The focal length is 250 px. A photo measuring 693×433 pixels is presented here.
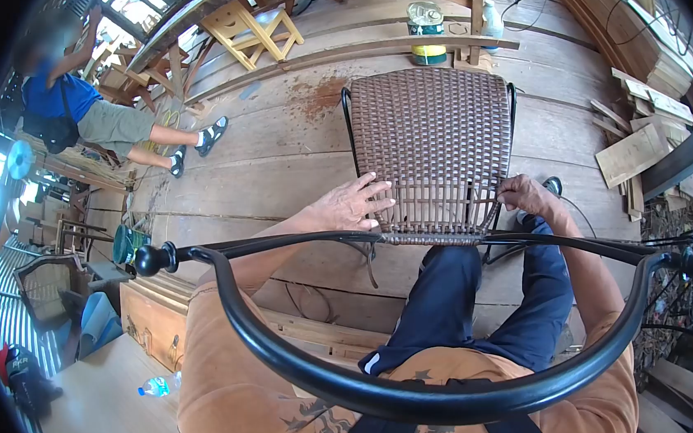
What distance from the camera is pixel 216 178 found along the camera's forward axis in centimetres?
130.5

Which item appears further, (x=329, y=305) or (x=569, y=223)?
(x=329, y=305)

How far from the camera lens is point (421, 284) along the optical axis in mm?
483

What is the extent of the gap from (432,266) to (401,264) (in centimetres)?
43.5

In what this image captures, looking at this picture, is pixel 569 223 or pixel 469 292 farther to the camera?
pixel 469 292

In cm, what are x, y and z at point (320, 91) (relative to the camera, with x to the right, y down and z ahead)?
(-13.9, -64.7, 118.8)

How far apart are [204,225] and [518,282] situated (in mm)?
1544

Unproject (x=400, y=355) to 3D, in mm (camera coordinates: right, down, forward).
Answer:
(102, 266, 427)

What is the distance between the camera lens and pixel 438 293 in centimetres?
42.3

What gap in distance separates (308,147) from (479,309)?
1002 mm

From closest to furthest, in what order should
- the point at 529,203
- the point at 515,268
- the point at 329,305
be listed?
the point at 529,203, the point at 515,268, the point at 329,305

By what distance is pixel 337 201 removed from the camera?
0.472m

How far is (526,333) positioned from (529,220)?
0.440m

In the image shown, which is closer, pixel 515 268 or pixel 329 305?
pixel 515 268

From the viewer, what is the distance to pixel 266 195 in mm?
1154

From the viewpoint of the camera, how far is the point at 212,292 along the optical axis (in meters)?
0.264

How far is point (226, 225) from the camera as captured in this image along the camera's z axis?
1.211m

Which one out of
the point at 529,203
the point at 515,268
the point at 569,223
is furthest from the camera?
the point at 515,268

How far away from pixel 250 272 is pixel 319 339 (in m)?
0.527

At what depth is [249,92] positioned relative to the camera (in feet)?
4.530

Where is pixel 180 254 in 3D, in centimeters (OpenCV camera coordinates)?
(-14.6, 3.1, 18.5)

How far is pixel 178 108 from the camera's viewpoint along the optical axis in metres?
1.725

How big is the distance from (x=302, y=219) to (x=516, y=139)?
934 millimetres
